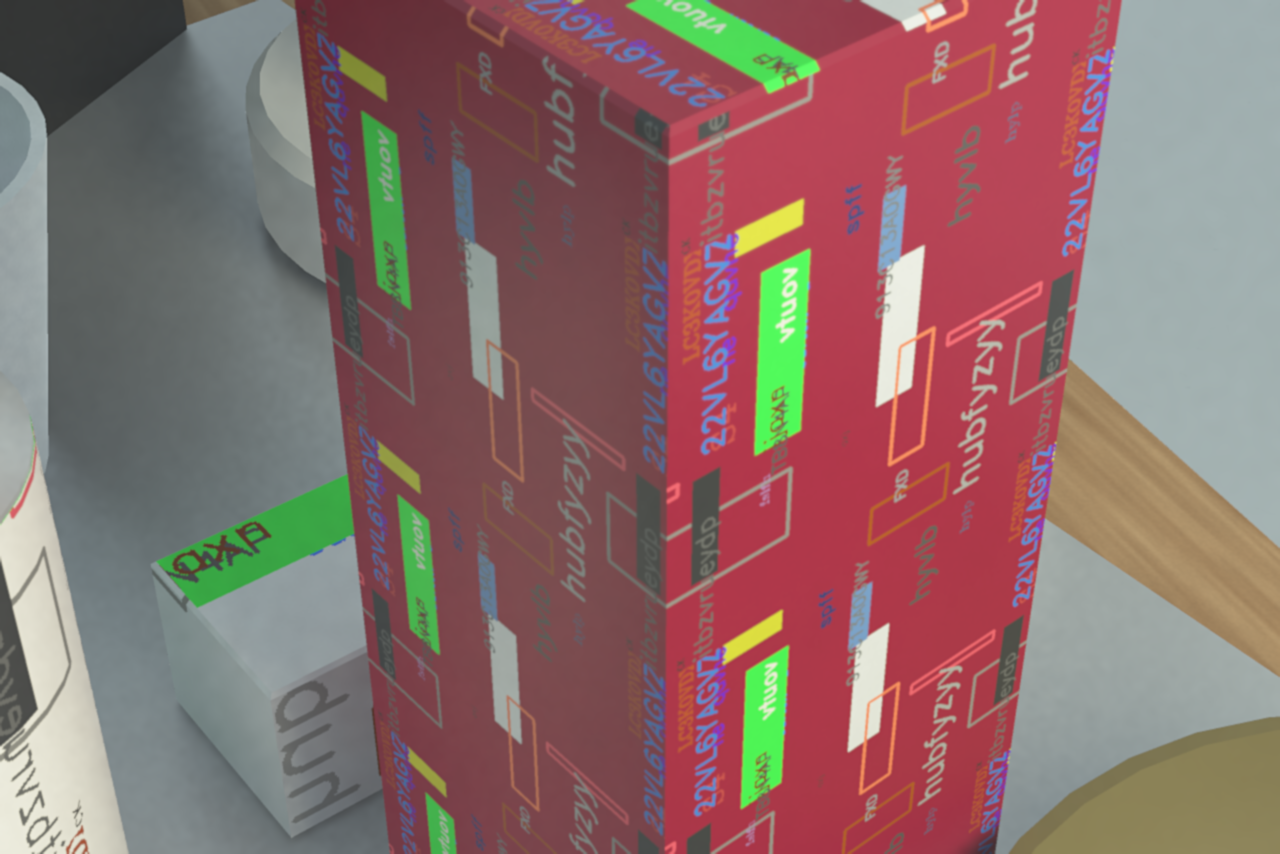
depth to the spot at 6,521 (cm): 29
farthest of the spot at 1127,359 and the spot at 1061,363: spot at 1127,359
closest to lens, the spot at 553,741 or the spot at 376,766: spot at 553,741
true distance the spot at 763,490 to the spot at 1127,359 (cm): 181
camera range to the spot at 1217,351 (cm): 203
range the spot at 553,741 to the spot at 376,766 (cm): 11
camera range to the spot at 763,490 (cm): 26
